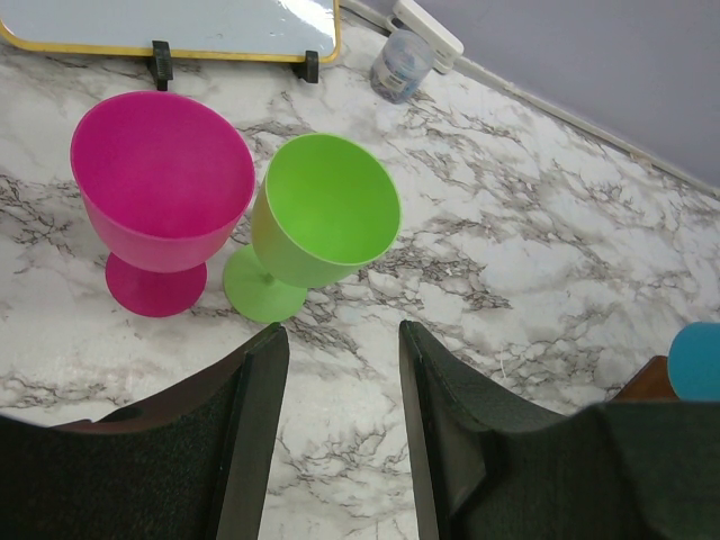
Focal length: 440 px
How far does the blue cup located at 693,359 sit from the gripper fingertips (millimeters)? 376 millimeters
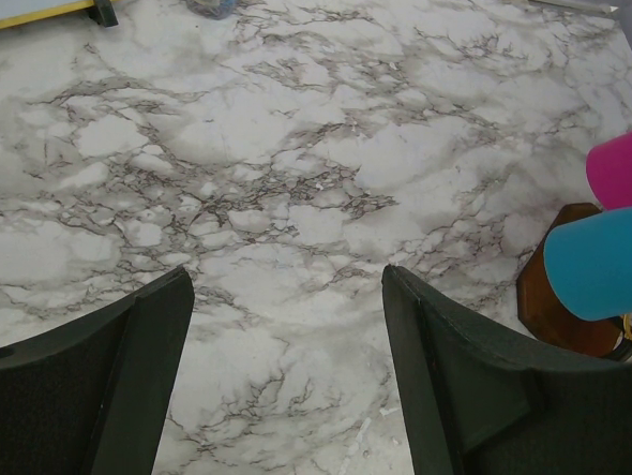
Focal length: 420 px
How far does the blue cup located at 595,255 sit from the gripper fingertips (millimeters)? 278 millimeters
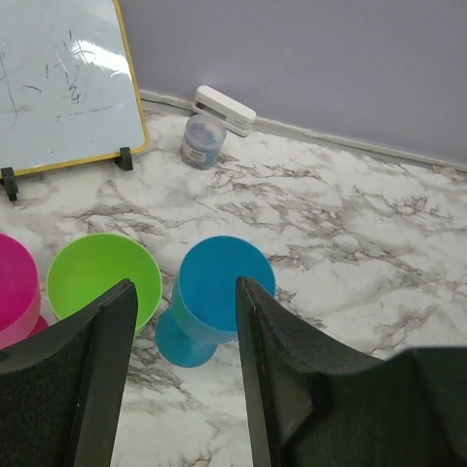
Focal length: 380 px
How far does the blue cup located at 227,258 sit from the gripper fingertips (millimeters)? 183 millimeters
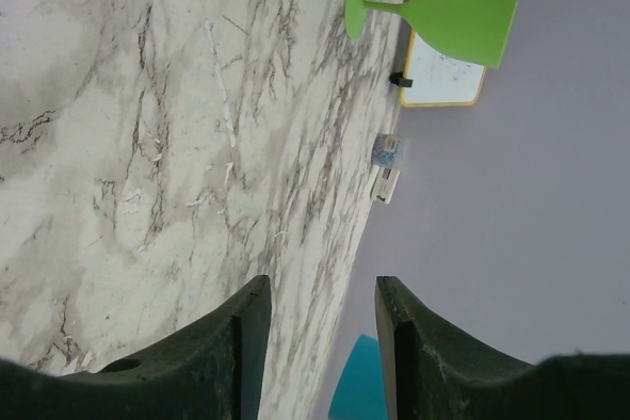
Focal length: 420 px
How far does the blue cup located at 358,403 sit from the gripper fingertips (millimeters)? 231 millimeters
